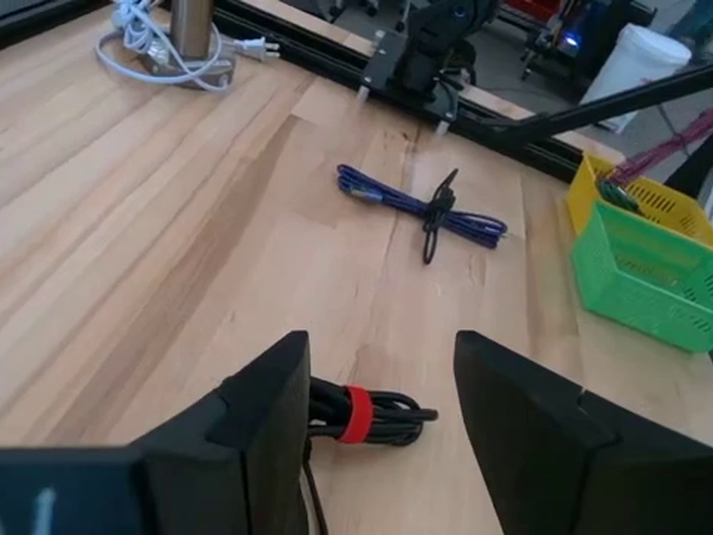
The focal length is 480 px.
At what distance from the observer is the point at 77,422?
0.778 feet

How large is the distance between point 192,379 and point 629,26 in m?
3.788

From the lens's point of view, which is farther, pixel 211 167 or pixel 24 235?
pixel 211 167

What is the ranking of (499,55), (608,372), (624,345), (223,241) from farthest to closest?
(499,55) → (624,345) → (608,372) → (223,241)

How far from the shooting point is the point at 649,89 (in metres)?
0.545

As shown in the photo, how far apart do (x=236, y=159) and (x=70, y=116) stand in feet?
0.456

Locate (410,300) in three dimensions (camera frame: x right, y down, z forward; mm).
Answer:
(42, 26, 382)

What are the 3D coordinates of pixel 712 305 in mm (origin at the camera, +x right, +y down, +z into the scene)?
(346, 37, 475)

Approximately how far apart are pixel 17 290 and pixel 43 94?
0.704 feet

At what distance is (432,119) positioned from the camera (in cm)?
60.0

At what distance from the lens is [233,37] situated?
1.946ft

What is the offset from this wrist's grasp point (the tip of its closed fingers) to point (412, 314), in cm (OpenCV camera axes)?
(3.6, 1.6, 26.2)

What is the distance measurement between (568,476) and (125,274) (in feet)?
0.989

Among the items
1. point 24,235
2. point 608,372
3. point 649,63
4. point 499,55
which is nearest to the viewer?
point 24,235

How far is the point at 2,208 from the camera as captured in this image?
30.8cm

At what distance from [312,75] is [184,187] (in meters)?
0.289

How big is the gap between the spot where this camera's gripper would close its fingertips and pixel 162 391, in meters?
0.198

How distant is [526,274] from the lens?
0.459 metres

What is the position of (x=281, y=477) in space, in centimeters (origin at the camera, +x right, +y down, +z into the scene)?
(-1.2, 3.4, 7.6)

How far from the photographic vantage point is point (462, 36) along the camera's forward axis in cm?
53.7

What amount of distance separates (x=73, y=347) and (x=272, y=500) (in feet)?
0.792

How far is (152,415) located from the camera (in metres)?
0.253

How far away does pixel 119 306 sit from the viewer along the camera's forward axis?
11.40 inches

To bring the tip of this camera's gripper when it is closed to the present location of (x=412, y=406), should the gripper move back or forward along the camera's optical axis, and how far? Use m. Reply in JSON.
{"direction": "forward", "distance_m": 0.182}

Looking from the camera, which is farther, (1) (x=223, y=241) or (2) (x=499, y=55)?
(2) (x=499, y=55)

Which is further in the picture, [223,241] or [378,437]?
[223,241]

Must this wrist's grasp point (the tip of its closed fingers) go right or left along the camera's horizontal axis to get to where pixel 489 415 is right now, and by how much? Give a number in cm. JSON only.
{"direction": "right", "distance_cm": 1.7}
